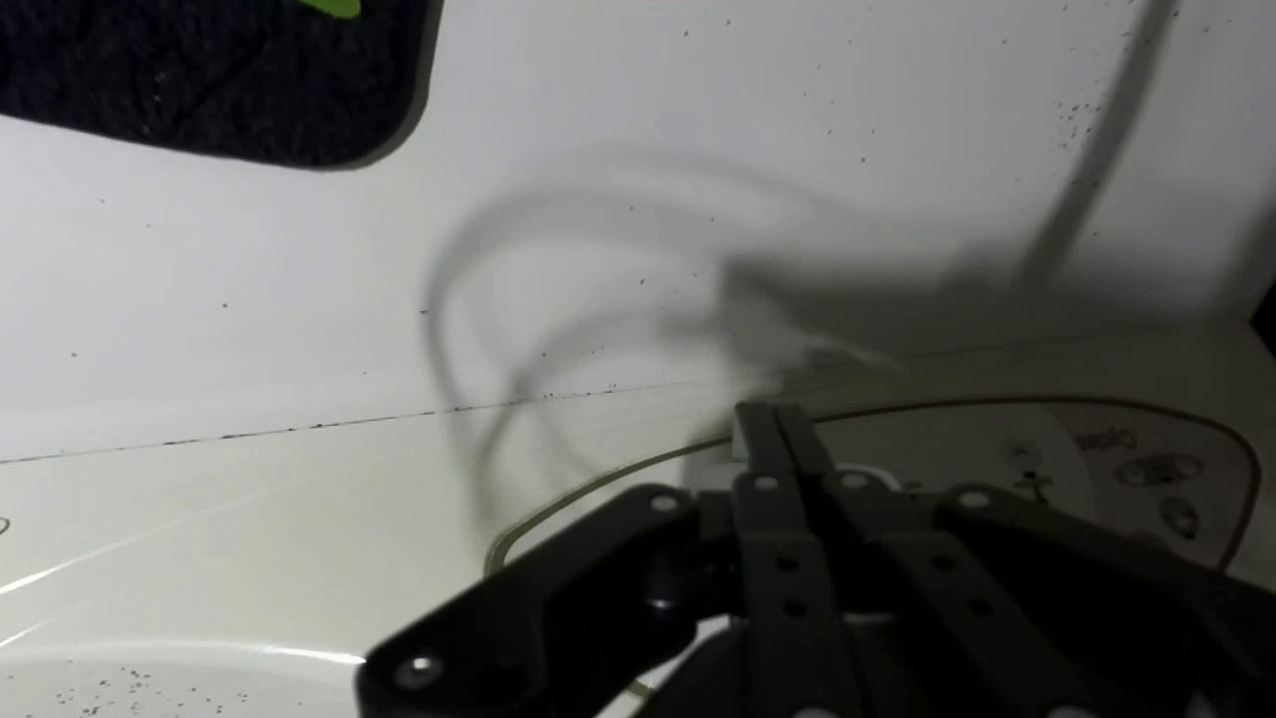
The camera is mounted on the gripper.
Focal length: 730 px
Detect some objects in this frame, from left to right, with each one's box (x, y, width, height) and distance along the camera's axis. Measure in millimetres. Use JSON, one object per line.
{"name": "black textured mat", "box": [0, 0, 438, 167], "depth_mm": 216}
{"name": "cream plastic appliance", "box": [0, 323, 1276, 395], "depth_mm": 271}

